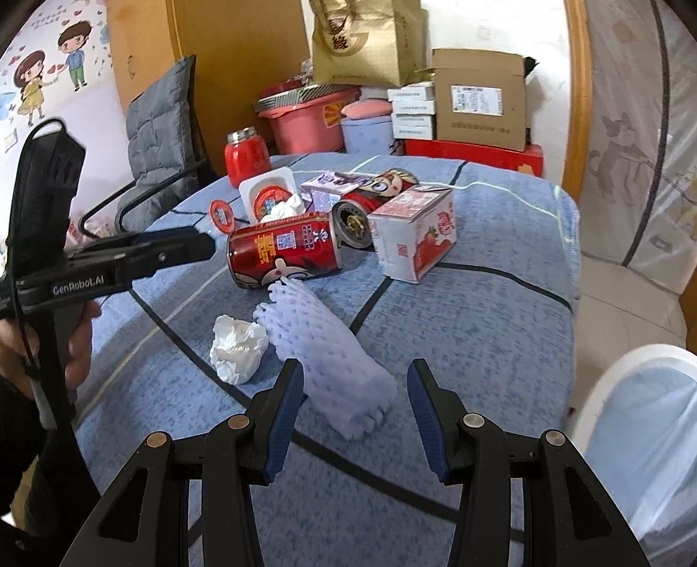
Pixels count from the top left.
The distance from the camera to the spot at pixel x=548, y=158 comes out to 649mm.
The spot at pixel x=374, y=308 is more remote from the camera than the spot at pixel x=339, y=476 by 84mm.
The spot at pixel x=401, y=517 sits 89mm from the camera.
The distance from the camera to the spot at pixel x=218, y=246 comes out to 302mm.
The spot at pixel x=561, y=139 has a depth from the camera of 585mm.
